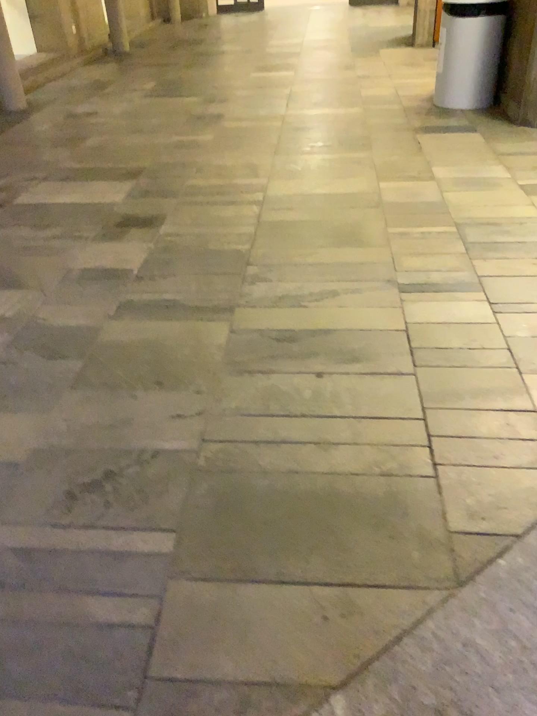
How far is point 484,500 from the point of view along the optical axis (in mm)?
1385

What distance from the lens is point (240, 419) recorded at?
1.67 m

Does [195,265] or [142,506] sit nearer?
[142,506]

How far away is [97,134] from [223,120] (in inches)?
37.7

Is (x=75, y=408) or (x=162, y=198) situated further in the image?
(x=162, y=198)

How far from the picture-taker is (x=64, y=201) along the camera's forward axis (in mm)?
3225

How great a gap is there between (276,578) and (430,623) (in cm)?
31

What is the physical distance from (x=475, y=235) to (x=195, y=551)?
6.35 ft

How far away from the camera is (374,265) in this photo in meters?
2.41

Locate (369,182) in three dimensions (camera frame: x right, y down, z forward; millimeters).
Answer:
(553, -915, 3250)

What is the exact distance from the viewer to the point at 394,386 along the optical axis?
176 cm

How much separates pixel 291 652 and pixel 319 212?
218 cm

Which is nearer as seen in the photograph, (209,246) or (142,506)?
(142,506)

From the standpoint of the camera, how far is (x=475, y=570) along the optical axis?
4.09 ft

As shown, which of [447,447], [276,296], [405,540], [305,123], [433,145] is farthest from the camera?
[305,123]

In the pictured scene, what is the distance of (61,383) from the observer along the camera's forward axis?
6.06 ft

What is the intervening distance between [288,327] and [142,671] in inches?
47.3

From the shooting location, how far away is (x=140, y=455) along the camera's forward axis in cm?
156

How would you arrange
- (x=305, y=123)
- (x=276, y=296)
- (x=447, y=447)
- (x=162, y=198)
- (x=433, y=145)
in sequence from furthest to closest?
(x=305, y=123) → (x=433, y=145) → (x=162, y=198) → (x=276, y=296) → (x=447, y=447)

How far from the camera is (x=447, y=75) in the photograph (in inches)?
172

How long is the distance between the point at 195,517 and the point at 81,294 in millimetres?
1243

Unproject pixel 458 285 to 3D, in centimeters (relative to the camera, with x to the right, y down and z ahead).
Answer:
(72, -24, 225)

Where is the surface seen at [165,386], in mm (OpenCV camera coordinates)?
(-308, 108, 1805)
